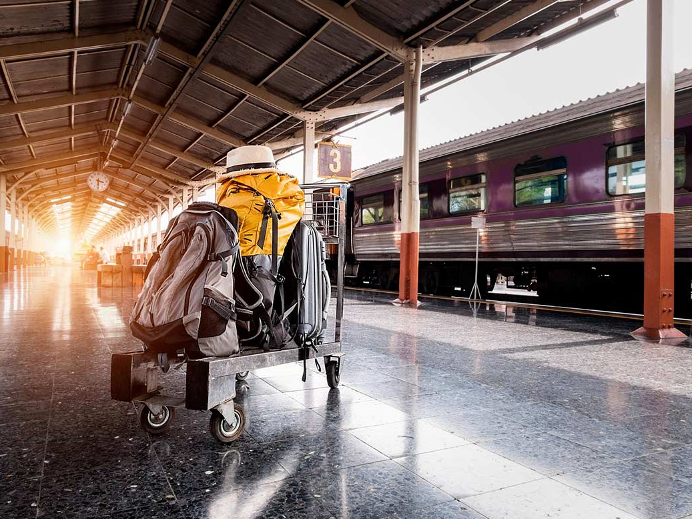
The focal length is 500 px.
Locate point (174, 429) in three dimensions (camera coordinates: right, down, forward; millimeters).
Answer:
(-868, 864, 2530)

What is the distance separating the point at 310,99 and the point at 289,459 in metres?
13.0

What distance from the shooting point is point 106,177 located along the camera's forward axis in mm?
22288

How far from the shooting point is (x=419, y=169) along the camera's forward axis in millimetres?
12409

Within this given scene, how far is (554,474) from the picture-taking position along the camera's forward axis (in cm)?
204

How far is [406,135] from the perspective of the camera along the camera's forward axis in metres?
10.3

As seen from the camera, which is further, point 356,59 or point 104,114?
point 104,114

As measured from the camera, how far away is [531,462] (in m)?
2.17

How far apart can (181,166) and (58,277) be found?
7.23 meters

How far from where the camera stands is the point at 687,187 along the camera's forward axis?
6940 mm

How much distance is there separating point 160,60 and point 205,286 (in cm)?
1318

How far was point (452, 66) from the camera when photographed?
38.7 feet

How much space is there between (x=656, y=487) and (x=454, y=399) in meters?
1.31

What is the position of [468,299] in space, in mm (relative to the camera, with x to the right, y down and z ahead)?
(2705, 880, 11007)

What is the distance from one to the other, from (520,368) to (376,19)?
8.23 m

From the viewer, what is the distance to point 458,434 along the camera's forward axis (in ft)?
8.21

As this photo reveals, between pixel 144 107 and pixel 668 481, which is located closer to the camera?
pixel 668 481

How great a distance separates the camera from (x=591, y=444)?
2397 mm

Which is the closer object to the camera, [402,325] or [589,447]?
[589,447]

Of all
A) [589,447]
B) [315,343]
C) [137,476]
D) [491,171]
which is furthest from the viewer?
[491,171]

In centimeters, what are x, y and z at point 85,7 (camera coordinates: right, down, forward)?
(-531, -516, 1023)

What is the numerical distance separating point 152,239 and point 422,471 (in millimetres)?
36849

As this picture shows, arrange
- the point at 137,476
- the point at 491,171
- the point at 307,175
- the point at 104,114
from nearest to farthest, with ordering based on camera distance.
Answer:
1. the point at 137,476
2. the point at 491,171
3. the point at 307,175
4. the point at 104,114
